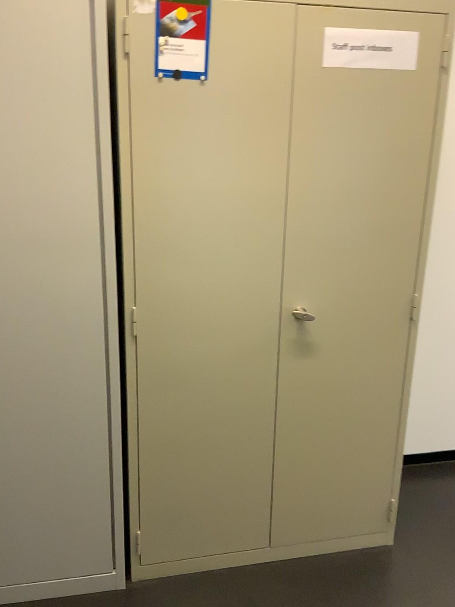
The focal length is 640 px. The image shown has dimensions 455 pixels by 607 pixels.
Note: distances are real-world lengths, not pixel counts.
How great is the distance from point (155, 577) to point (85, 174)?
1.39m

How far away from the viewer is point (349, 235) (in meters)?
2.03

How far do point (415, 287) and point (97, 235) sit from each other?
1.03 meters

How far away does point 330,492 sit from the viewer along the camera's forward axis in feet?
7.59

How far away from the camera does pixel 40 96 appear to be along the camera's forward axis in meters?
1.69

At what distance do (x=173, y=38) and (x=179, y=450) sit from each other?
1.25 meters

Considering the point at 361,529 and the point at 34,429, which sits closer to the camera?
the point at 34,429

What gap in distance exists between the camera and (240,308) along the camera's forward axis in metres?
2.03

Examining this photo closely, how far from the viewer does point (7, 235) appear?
5.84 feet

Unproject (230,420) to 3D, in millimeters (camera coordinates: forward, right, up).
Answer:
(2136, 12, -388)

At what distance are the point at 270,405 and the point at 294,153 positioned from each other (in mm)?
819

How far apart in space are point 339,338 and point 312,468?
0.49m

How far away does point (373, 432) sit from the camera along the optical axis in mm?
2275

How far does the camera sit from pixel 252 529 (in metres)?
2.29

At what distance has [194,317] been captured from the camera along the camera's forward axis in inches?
78.7

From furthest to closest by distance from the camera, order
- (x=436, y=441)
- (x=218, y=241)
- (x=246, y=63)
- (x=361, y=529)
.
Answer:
1. (x=436, y=441)
2. (x=361, y=529)
3. (x=218, y=241)
4. (x=246, y=63)

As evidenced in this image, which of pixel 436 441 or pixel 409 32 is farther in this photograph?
pixel 436 441

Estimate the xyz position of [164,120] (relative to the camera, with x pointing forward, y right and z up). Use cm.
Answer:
(181, -18, 51)

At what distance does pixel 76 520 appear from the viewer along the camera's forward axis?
82.3 inches

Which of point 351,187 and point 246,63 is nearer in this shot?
point 246,63

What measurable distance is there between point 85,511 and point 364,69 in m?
1.62

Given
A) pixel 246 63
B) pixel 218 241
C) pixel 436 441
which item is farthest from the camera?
pixel 436 441

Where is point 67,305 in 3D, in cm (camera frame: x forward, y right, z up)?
(187, -46, -1)
